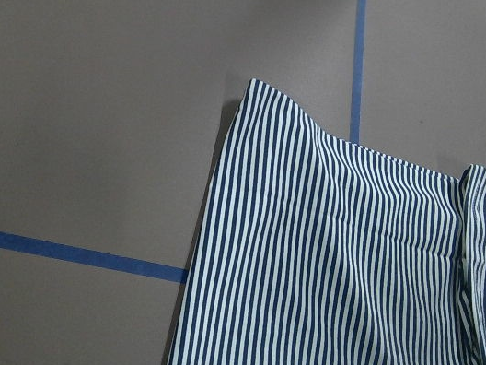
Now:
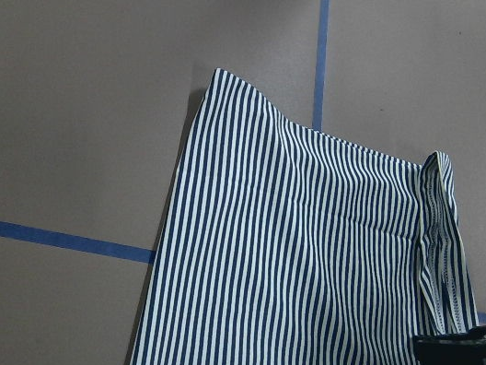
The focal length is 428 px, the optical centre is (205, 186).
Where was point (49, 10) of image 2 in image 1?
[80, 19]
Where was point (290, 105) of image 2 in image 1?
[326, 117]
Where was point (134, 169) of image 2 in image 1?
[166, 183]
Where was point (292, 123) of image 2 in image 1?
[329, 135]
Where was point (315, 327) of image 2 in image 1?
[355, 352]
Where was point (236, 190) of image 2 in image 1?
[271, 206]
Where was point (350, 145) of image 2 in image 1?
[389, 158]
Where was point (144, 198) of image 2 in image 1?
[177, 214]
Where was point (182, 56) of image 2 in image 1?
[215, 66]
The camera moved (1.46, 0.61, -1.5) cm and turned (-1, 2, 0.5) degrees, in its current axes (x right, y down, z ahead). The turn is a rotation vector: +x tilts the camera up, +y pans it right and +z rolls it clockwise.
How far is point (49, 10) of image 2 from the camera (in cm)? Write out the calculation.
In image 1: (80, 19)
Lens distortion: small
Without the rotation = (80, 19) rotated by (1, -2, -0.5) degrees = (61, 10)
Shift in x = 61 - 49 = 12 px
Pixels from centre = 61 - 205 = -144 px
Depth = (focal length * move right - pixels from centre * move ahead) / shift = (428 * 1.46 - (-144) * (-1.5)) / 12 = (624.88 - 216) / 12 = 408.88 / 12 = 34.1 cm
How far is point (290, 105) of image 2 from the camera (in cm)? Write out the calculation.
In image 1: (326, 117)
Lens distortion: small
Without the rotation = (326, 117) rotated by (1, -2, -0.5) degrees = (310, 109)
Shift in x = 310 - 290 = 20 px
Pixels from centre = 310 - 205 = 105 px
Depth = (focal length * move right - pixels from centre * move ahead) / shift = (428 * 1.46 - 105 * (-1.5)) / 20 = (624.88 - (-157.5)) / 20 = 782.38 / 20 = 39.1 cm
